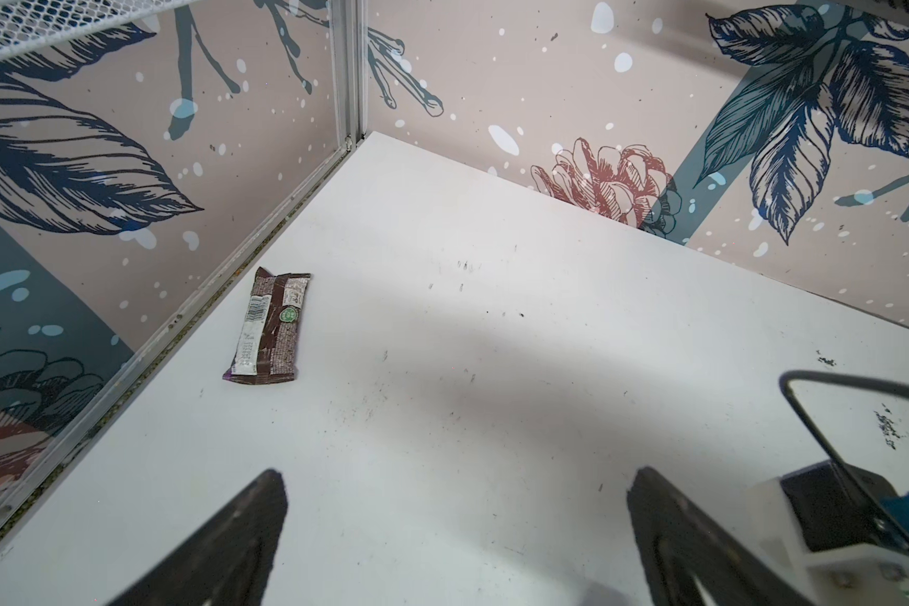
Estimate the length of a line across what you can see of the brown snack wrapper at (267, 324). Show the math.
True size ≈ 11.2 cm
Endpoints: (258, 383), (275, 276)
Size in pixels = √((275 − 258)² + (383 − 276)²) = 108 px
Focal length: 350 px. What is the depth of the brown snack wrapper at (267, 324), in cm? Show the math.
Distance = focal length × true size / size in pixels = 350 × 11.2 / 108 = 36.3 cm
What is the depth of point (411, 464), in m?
0.326
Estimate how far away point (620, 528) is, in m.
0.328
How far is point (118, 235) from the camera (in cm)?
32.4
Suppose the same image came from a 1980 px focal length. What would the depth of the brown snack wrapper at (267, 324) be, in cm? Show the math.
Distance = focal length × true size / size in pixels = 1980 × 11.2 / 108 = 205.3 cm
